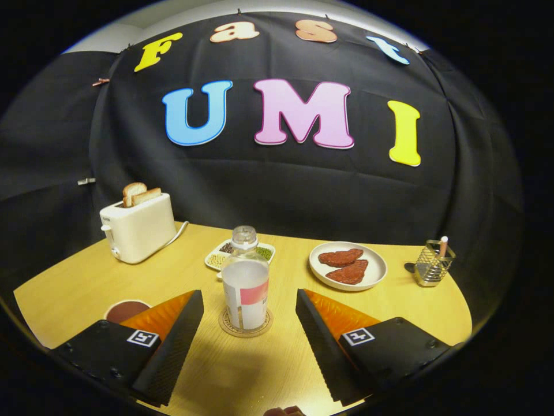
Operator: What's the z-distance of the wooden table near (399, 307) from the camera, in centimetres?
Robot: It's about 27.4 cm away.
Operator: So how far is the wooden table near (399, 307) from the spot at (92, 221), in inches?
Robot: Somewhere around 56.0 in.
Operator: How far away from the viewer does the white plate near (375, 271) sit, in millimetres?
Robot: 384 mm, roughly.
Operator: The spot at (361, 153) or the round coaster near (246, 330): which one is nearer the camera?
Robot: The round coaster near (246, 330) is in front.
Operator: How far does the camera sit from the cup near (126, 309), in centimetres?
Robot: That's 15.4 cm.
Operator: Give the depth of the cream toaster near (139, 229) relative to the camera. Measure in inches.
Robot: Approximately 15.2 in.
